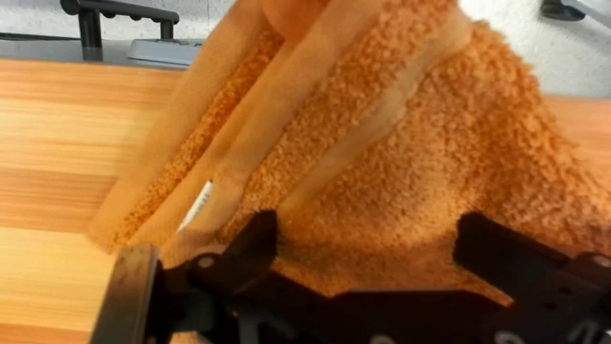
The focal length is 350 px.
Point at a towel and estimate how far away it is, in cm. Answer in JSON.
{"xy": [357, 117], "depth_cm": 12.0}
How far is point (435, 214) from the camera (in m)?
0.133
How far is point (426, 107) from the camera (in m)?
0.122
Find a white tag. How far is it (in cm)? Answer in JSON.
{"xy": [204, 194], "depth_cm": 13.8}
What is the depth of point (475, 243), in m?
0.133
